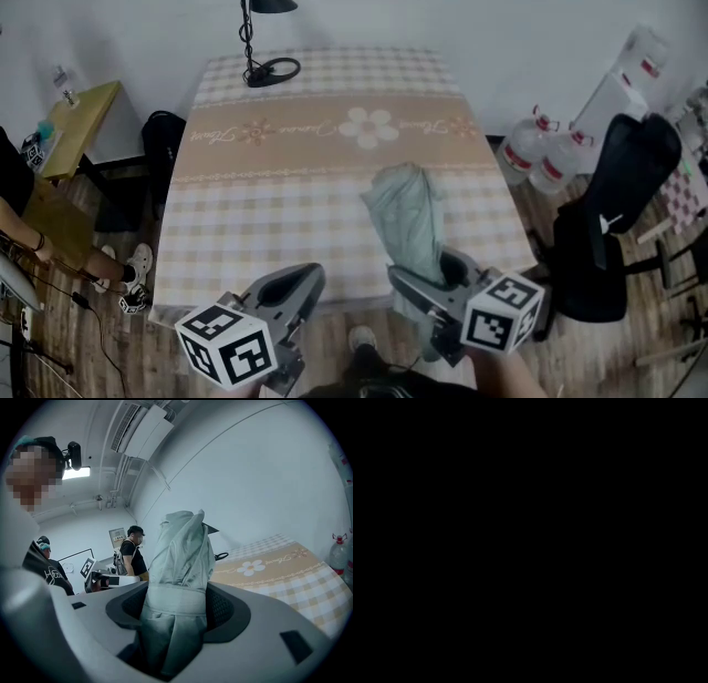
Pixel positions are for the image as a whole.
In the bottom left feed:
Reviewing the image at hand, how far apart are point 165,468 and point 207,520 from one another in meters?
1.20

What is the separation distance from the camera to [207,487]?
0.92 m

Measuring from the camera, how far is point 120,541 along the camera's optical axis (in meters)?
2.22

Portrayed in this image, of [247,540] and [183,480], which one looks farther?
[183,480]

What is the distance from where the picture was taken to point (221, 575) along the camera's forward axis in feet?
1.68

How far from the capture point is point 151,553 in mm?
2475

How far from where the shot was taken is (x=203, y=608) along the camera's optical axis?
0.242ft

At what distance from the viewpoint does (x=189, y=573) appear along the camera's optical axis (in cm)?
8.4

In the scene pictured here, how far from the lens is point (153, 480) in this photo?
150.2 cm

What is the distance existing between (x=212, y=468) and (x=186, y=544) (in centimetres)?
120.4

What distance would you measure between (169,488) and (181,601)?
1.57 meters

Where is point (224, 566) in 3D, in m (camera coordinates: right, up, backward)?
(0.404, -0.212, -0.607)

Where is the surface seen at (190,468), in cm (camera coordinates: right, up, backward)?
(20.8, 102.2, -96.5)

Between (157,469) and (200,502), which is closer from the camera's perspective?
(200,502)

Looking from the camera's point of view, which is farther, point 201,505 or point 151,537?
point 151,537

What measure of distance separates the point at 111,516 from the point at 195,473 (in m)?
2.56

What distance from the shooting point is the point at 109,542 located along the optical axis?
6.493ft
